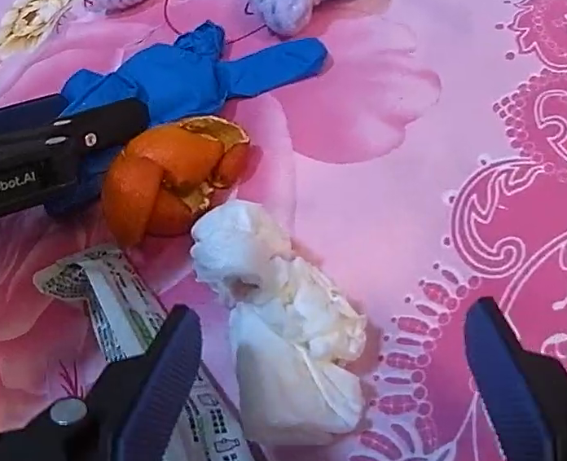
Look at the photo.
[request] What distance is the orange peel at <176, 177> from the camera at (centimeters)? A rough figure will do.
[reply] 19 cm, roughly.
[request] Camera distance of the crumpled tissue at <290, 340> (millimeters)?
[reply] The camera is 142 mm from the crumpled tissue at <290, 340>.
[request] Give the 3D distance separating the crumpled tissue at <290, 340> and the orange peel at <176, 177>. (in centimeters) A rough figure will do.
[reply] The distance is about 8 cm.
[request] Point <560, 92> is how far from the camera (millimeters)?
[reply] It's about 177 mm away.
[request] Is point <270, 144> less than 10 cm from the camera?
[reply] No.
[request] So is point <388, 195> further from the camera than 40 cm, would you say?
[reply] No.
